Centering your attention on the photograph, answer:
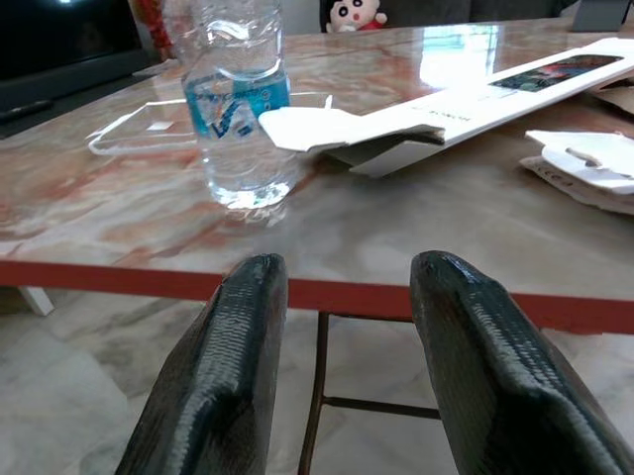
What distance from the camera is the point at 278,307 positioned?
85mm

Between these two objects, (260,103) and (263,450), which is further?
(260,103)

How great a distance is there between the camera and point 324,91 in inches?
17.70

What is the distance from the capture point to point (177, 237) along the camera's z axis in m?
0.208

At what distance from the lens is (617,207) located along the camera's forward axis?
183 millimetres

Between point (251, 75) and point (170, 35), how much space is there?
40 mm

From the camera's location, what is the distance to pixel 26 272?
212 mm

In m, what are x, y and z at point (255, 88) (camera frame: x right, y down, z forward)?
(-0.031, -0.072, 0.193)

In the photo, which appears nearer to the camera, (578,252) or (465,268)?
(465,268)

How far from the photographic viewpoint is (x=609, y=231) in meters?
0.181

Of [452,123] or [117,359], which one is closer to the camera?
[452,123]

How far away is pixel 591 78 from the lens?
270 millimetres

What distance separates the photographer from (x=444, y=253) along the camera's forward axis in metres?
0.095

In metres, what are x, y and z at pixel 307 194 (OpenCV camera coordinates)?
(-0.007, -0.025, 0.237)

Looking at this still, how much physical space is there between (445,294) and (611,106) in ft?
1.089

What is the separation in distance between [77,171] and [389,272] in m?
0.266

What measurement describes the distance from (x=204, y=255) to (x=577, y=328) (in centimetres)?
16.3

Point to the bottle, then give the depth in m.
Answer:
(239, 109), 0.194 m
